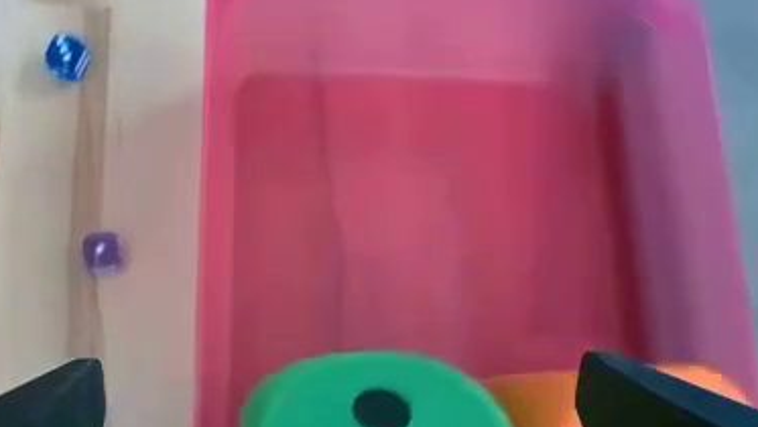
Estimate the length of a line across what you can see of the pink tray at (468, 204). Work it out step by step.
Physical size ~ 20.2 cm
Edges: (200, 298), (749, 314)
Size in pixels = sqrt((749 - 200)**2 + (314 - 298)**2) = 549 px
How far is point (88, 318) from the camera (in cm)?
26.6
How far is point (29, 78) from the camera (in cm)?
28.6
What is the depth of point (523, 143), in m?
0.302
